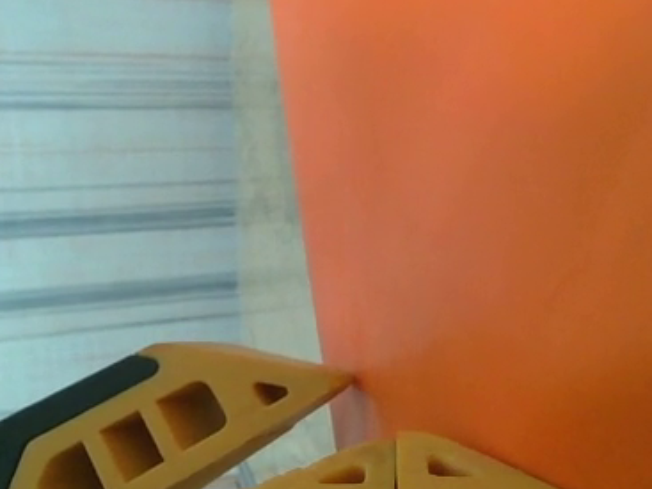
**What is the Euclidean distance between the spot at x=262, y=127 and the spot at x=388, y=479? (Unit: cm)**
46.9 centimetres.

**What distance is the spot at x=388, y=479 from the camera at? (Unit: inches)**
3.1 inches.

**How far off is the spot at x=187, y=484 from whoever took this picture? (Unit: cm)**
13.8 centimetres.

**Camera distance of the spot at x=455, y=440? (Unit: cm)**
9.8 centimetres.

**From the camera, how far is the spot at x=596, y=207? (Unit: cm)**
6.7 centimetres.

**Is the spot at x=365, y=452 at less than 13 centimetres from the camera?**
Yes.

